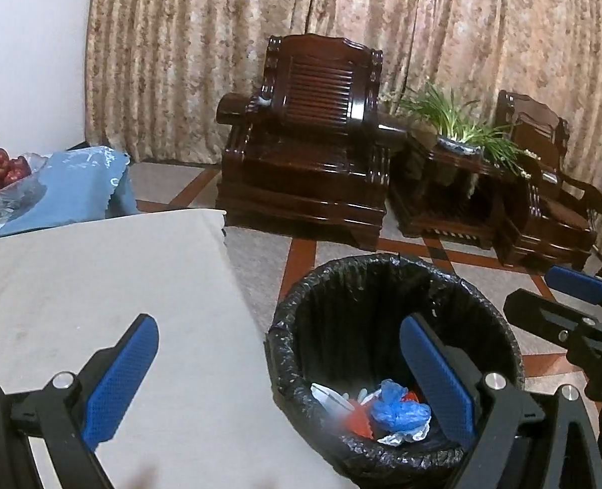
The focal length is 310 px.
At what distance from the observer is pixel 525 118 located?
165.1 cm

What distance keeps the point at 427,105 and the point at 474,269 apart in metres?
0.941

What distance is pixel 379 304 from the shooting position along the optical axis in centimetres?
48.4

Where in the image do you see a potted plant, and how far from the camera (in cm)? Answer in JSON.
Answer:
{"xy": [458, 127], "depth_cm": 145.5}

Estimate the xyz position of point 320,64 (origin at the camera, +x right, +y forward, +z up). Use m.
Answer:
(0.136, 1.642, 1.089)

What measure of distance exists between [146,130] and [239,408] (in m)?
2.354

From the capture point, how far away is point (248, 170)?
1.348 meters

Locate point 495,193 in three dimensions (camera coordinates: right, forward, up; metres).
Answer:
(1.188, 1.587, 0.297)

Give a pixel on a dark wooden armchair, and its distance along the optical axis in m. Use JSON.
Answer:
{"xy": [308, 147], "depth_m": 1.599}

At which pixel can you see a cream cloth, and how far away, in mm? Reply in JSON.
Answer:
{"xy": [77, 307], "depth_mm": 336}

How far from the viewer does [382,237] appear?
1.592 meters

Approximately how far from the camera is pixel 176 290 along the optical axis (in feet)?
1.324

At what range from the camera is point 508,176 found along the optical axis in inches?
56.25

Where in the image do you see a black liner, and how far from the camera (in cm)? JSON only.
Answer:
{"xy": [378, 263], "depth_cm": 46.8}

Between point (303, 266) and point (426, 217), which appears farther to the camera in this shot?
point (426, 217)

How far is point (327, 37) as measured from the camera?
1.599m

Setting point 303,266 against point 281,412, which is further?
point 303,266

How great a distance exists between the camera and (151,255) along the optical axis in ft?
1.500

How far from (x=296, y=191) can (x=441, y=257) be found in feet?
2.752

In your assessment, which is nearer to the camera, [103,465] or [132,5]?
[103,465]

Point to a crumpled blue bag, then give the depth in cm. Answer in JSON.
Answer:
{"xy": [399, 410], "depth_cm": 42.9}

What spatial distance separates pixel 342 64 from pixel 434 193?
3.313 feet
